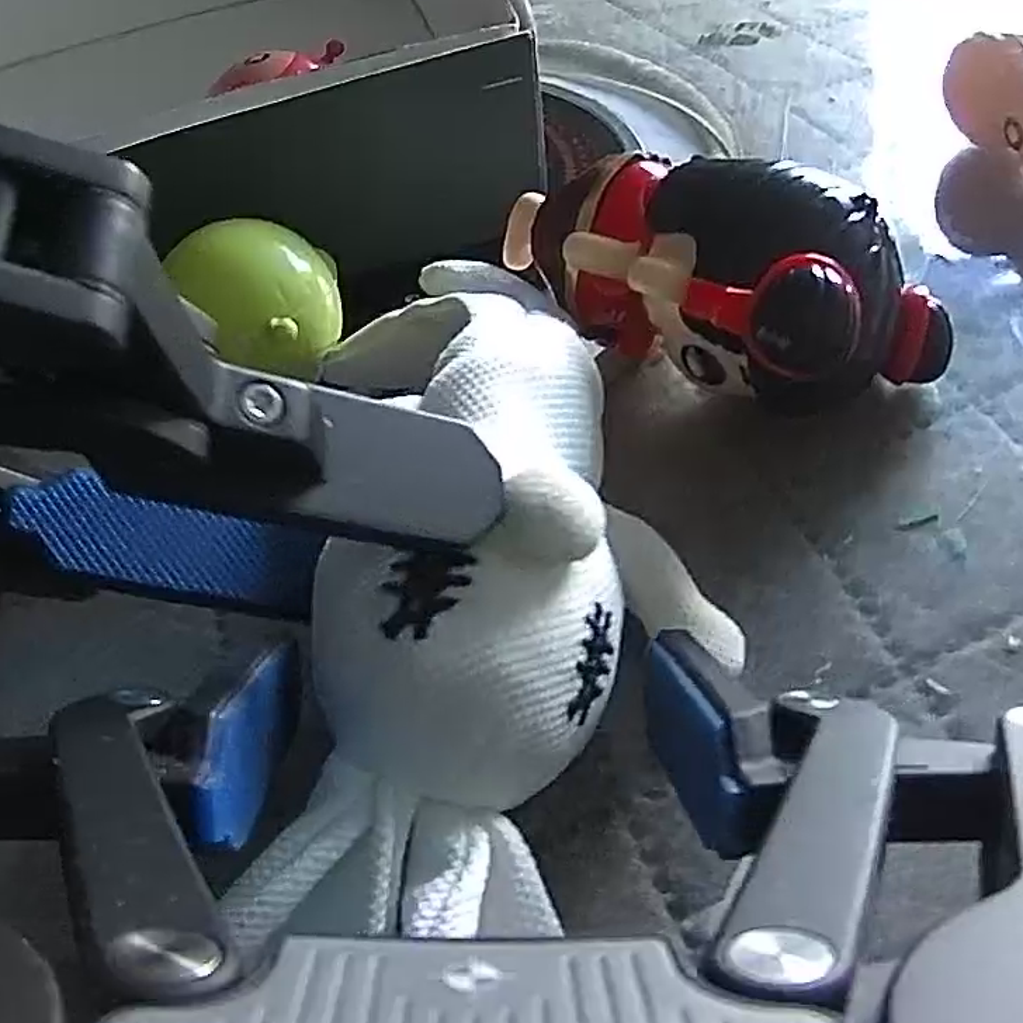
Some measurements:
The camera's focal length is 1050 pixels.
> If the green toy located at (257, 278) were moved halfway toward the red toy located at (765, 271), would it then be right of the red toy located at (765, 271) in the camera's view?
A) yes B) no
B
> Which of the green toy located at (257, 278) or the red toy located at (765, 271) would come nearer the other if slid leftward in the camera's view?
A) the red toy B) the green toy
A
> The box located at (86, 18) sits toward which compass direction, east or west, if this photo was taken with the camera level and looking south?
A) west B) east
B
